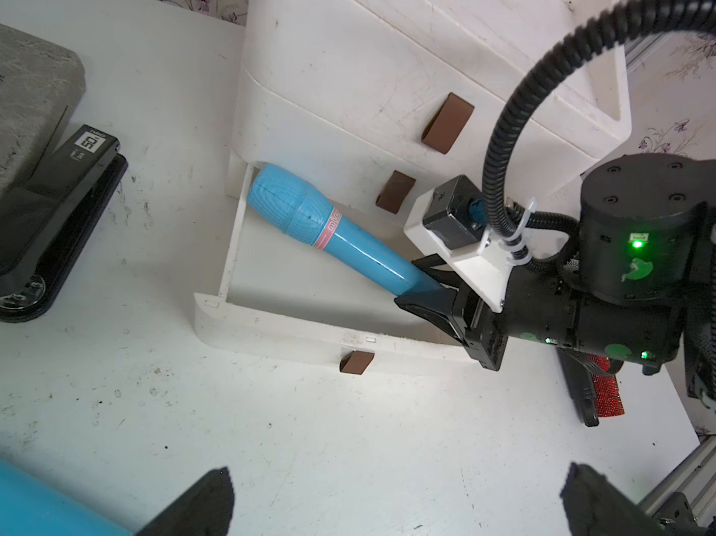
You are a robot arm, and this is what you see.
[request] In which direction and by how much should the end effector translate sideways to align with the black stapler at <40, 227>? [m]
[reply] 0.239 m left
[request] From where the fingers are now, what move reaches the blue microphone at <321, 227>? Give all three directions. [m]
[reply] 0.063 m left, then 0.008 m up, then 0.198 m forward
[request] Please report the distance between the lens and the open bottom drawer at <288, 328>. [m]
[reply] 0.268 m
[request] gripper axis vs the open bottom drawer at <288, 328>: inside 0.05 m?
[reply] no
[request] Tell me whether the jaws would still fall short of the black stapler at <40, 227> once pushed 0.3 m along their axis.
[reply] no
